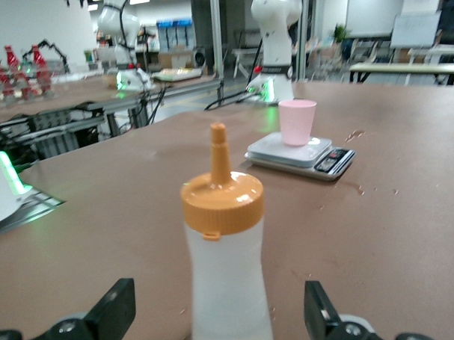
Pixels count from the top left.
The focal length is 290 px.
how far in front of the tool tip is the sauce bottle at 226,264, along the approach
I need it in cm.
It's 1.9 centimeters.

